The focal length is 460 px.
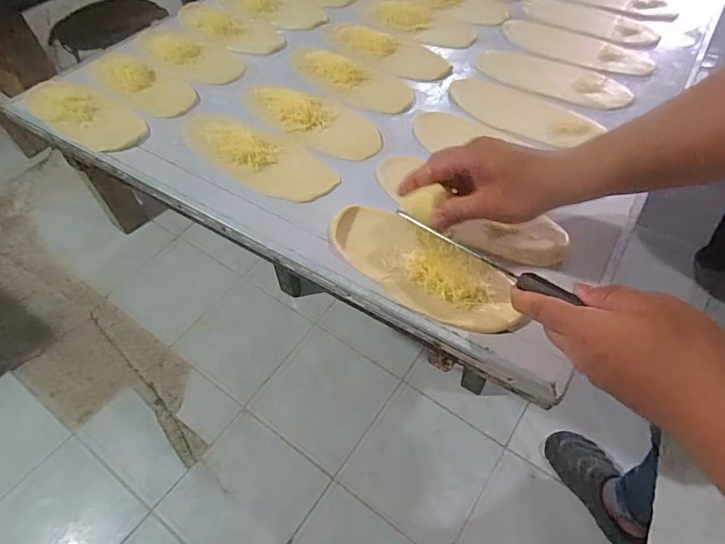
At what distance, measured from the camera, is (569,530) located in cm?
101.7

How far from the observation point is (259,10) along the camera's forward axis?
0.794 m

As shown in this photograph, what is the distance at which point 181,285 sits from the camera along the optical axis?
152.2 centimetres

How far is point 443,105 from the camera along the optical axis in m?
0.627

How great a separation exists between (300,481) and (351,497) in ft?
0.446

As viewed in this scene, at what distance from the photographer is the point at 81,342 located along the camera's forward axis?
1347 millimetres

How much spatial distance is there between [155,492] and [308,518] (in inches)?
14.72

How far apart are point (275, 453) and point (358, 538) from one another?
0.289m

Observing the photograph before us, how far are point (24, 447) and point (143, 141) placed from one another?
40.36 inches

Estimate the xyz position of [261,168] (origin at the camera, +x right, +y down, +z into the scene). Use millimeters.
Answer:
(-122, -125, 549)

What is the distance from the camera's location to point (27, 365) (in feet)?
4.267

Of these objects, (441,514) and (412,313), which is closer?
(412,313)

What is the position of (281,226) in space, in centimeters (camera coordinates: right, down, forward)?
(-8.8, -4.9, 49.6)

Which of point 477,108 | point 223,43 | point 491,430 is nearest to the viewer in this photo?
point 477,108

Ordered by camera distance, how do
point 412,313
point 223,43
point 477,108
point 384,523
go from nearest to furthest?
point 412,313, point 477,108, point 223,43, point 384,523

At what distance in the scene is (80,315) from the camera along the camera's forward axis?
1.416 m

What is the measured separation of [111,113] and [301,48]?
29.5 centimetres

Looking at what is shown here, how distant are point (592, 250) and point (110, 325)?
4.473 feet

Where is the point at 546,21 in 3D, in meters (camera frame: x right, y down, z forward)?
(0.302, -0.411, 0.747)

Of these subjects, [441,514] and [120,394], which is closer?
[441,514]

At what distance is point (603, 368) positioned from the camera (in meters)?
0.298

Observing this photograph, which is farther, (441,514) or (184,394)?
(184,394)

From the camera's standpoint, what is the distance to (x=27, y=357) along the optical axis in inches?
52.18
